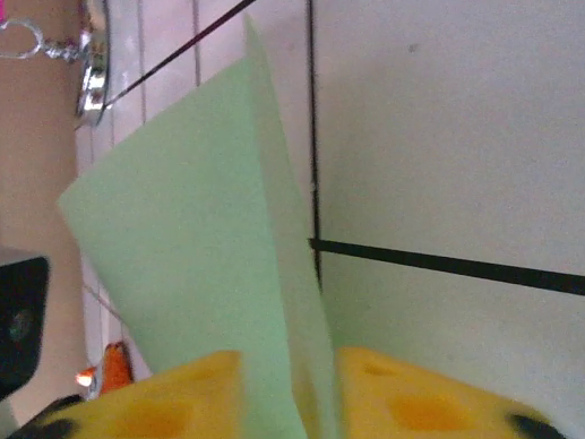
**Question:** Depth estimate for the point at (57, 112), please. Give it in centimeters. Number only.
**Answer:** 59.3

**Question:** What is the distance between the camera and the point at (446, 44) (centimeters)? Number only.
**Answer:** 11.0

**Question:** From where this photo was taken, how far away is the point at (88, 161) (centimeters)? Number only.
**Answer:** 50.0

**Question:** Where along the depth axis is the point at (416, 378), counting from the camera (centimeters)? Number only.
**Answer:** 7.6

